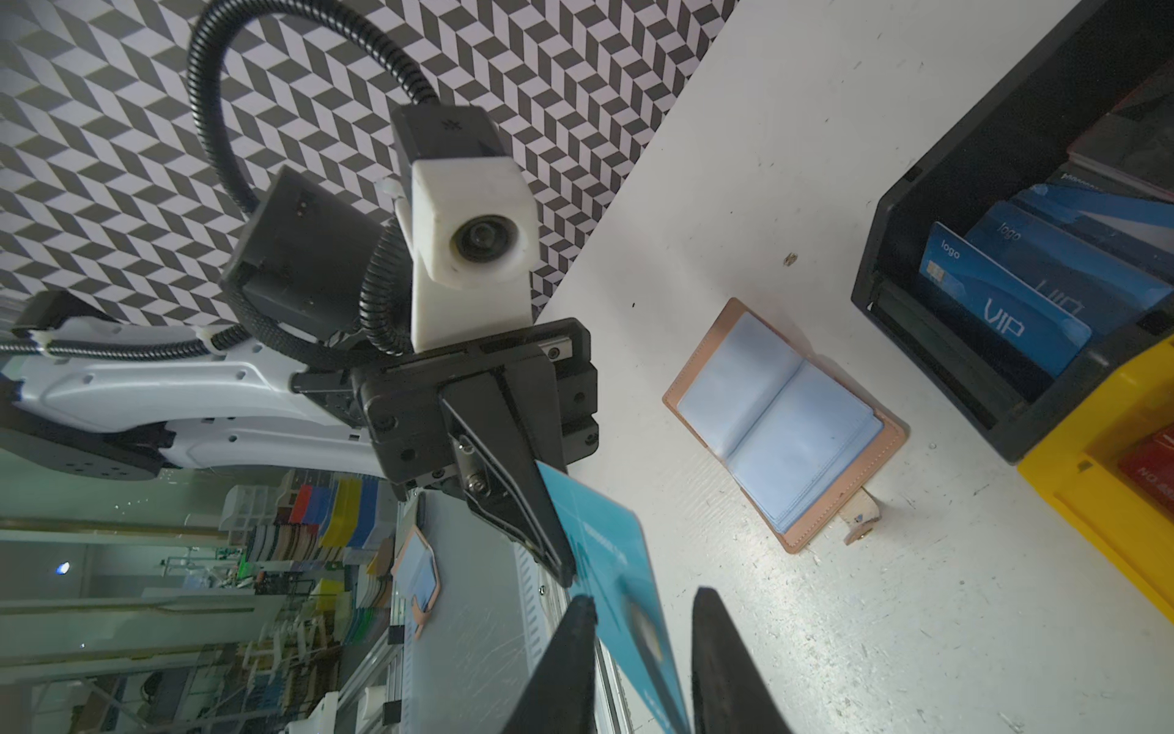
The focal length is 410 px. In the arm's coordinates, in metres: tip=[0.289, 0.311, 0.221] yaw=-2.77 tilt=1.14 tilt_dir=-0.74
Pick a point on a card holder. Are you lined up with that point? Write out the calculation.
Card holder: pixel (774, 425)
Spot straight below the gripper: (875, 618)
Offset right in the image ~ -0.034 m
Offset up in the image ~ 0.115 m
Image right, in the arm's axes = (cos(yaw), sin(yaw)) = (cos(-2.77), sin(-2.77)) = (-0.932, -0.363)
Image up, in the arm's axes = (-sin(yaw), cos(yaw)) = (0.363, -0.932)
Move = offset right * image right + offset up * image up = -0.034 * (-0.932, -0.363) + 0.115 * (0.363, -0.932) = (0.073, -0.095) m
Target = tip + move = (0.289, 0.311) + (0.073, -0.095) = (0.362, 0.216) m
Distance to move = sqrt(0.073**2 + (-0.095)**2) = 0.120 m
Lined up (within 0.02 m)? 0.120 >= 0.02, so no
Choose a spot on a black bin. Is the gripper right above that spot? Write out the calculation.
Black bin: pixel (940, 374)
Spot straight below the gripper: (875, 618)
Offset right in the image ~ 0.067 m
Offset up in the image ~ 0.101 m
Image right, in the arm's axes = (cos(yaw), sin(yaw)) = (cos(-2.77), sin(-2.77)) = (-0.932, -0.363)
Image up, in the arm's axes = (-sin(yaw), cos(yaw)) = (0.363, -0.932)
Move = offset right * image right + offset up * image up = 0.067 * (-0.932, -0.363) + 0.101 * (0.363, -0.932) = (-0.026, -0.118) m
Target = tip + move = (0.289, 0.311) + (-0.026, -0.118) = (0.263, 0.193) m
Distance to move = sqrt((-0.026)**2 + (-0.118)**2) = 0.121 m
Lined up (within 0.02 m)? 0.121 >= 0.02, so no
